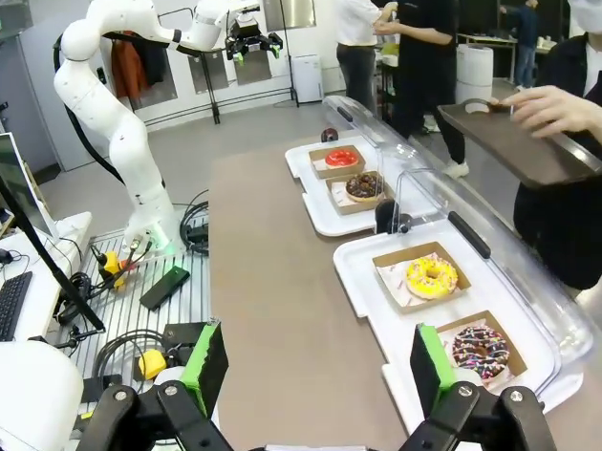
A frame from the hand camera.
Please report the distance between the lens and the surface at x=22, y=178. 28.4 inches
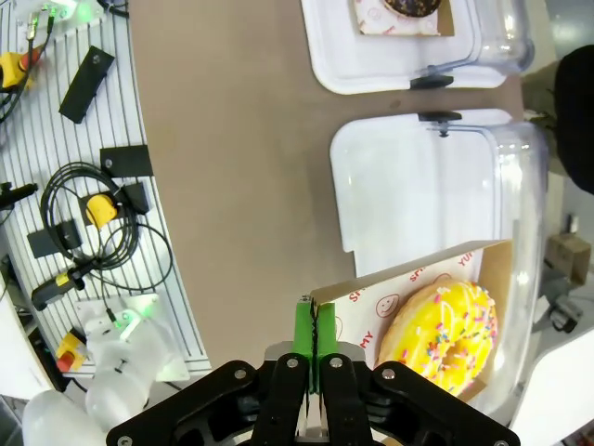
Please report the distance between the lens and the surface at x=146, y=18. 15.0 inches
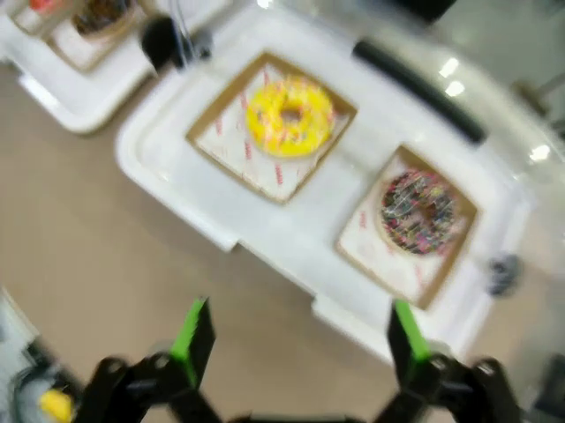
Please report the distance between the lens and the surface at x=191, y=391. 3.4 inches
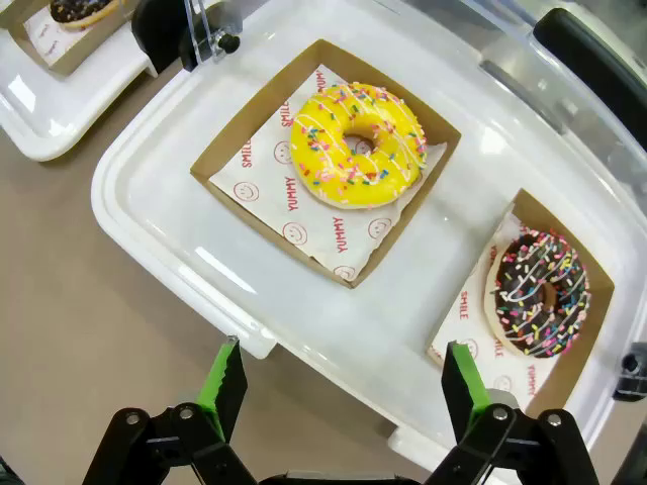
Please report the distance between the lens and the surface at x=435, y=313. 9.8 inches
